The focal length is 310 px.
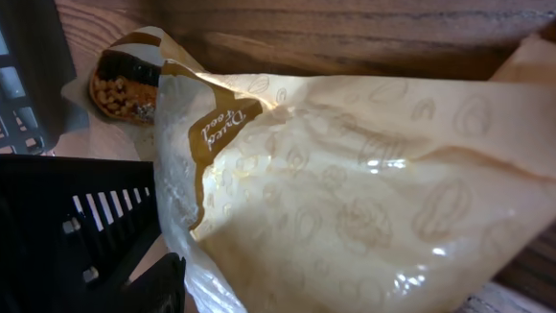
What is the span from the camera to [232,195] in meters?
0.109

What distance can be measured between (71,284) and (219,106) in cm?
8.2

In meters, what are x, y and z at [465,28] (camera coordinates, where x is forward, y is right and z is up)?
(0.070, 0.042, 0.029)

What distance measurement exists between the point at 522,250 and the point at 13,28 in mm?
353

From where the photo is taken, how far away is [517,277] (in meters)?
0.079

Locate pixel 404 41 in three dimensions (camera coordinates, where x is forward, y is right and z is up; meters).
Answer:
(0.080, 0.032, 0.029)

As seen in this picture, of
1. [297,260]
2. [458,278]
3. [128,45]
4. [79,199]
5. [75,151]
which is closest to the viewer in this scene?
[458,278]

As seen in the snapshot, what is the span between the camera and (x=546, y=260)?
0.073 metres

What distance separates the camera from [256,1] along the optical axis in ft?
0.360

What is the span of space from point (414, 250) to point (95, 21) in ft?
0.822

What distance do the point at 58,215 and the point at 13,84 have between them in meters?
0.234

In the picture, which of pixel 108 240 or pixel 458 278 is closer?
pixel 458 278

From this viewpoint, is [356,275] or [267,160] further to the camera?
[267,160]

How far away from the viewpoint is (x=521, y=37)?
6.3cm

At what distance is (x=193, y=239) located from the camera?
122 mm

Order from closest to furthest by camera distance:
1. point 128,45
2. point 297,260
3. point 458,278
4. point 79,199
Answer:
1. point 458,278
2. point 297,260
3. point 79,199
4. point 128,45

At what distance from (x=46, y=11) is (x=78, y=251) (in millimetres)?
260

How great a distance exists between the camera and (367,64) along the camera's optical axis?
0.291ft

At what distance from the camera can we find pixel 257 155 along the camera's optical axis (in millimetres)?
101

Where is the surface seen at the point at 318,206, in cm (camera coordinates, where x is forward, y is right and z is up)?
(8.6, 1.1, -1.4)

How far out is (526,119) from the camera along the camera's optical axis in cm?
6.0

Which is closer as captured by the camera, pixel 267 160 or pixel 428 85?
pixel 428 85

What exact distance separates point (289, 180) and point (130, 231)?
3.22 inches
